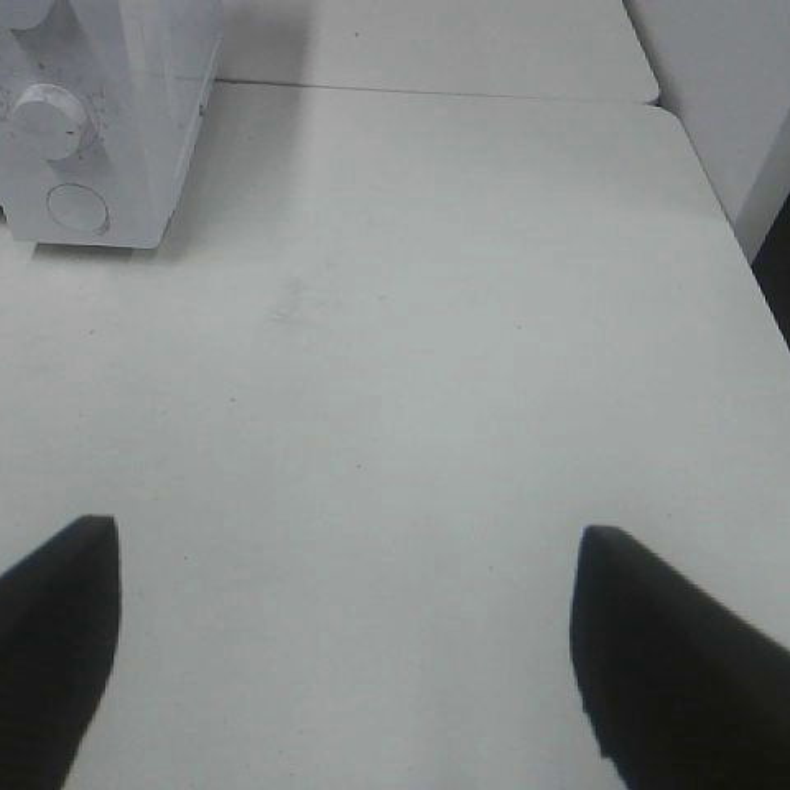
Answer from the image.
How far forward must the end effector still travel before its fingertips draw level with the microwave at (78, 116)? 0.37 m ahead.
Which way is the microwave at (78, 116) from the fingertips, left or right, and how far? Something like 0.14 m left.
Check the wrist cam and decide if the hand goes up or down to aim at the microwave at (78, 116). Needs to go up.
